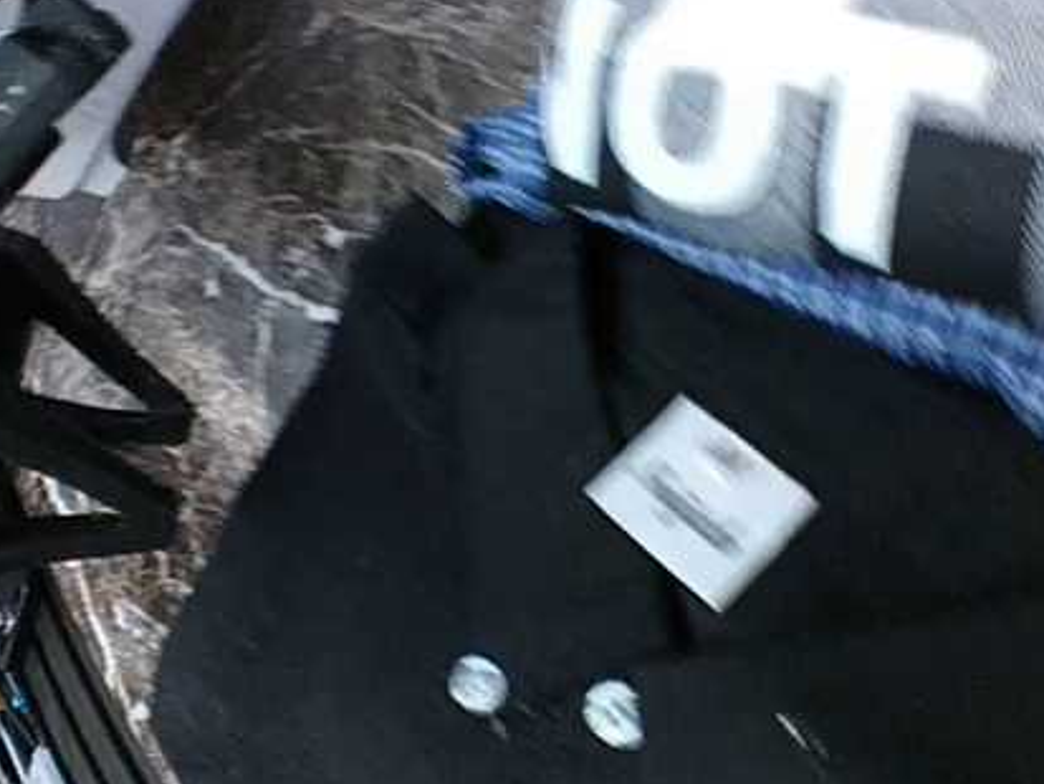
The cloth at pixel (954,656) is the destination. Which way should the small white button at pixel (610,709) be pushed: left or right? Right.
Considering only the image's vertical axis, to reach the small white neck label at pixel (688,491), which way does the small white button need to move? Up.
I need the cloth at pixel (954,656) at the small white neck label. Do I move it left or right in the picture? Left.
Is the width of the small white neck label too great for fingers that open to 4.9 centimeters? No.
Which way does the cloth at pixel (954,656) have to go in the picture to reach the small white neck label? Up or down? Up.
